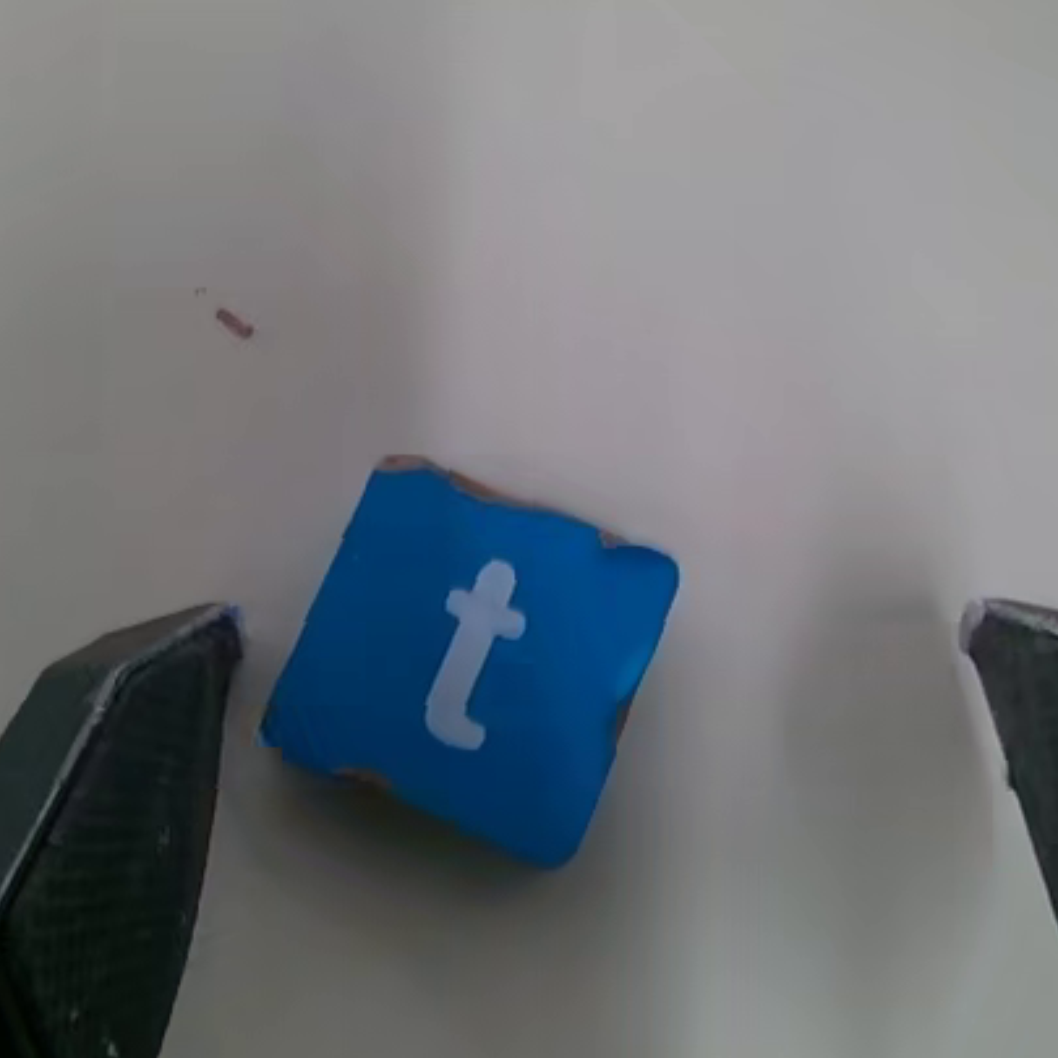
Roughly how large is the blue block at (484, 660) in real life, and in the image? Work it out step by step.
Actual size ≈ 3.0 cm
Edges: (320, 592), (622, 718)
Size in pixels = √((622 − 320)² + (718 − 592)²) = 327 px
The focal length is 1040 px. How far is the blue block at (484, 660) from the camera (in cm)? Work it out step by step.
Distance = focal length × actual size ÷ size in pixels = 1040 × 3.0 ÷ 327 = 9.5 cm
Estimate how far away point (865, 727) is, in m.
0.104
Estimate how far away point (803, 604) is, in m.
0.107
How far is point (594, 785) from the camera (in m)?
0.095
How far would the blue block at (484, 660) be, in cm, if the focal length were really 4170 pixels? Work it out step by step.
Distance = focal length × actual size ÷ size in pixels = 4170 × 3.0 ÷ 327 = 38.3 cm
